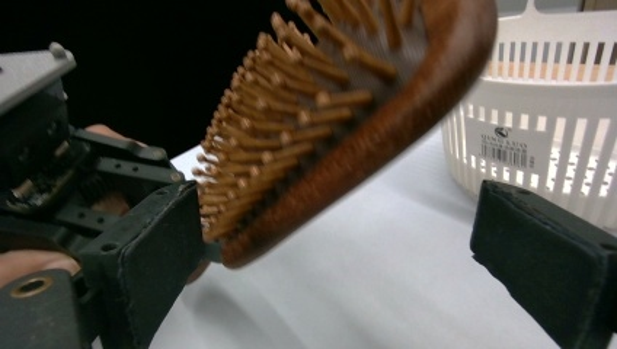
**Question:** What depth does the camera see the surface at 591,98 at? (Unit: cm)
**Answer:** Roughly 14.6cm.

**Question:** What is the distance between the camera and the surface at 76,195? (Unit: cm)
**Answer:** Maybe 17.4cm.

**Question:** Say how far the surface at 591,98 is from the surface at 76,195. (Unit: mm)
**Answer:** Somewhere around 265mm.

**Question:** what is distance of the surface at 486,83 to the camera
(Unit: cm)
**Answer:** It's roughly 17.8cm from the lens.

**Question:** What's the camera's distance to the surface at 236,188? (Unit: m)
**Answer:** I'd estimate 0.117m.

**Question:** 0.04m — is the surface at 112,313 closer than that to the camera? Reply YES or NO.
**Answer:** NO

